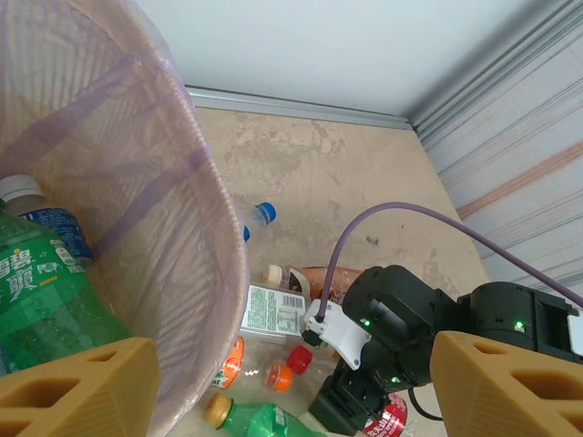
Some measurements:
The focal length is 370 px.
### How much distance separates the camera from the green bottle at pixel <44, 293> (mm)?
212 millimeters

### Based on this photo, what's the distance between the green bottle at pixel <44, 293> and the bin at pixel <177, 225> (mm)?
92 millimeters

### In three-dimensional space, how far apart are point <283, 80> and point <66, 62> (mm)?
578 millimeters

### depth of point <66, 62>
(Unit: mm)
222 millimeters

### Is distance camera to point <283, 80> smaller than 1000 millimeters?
yes

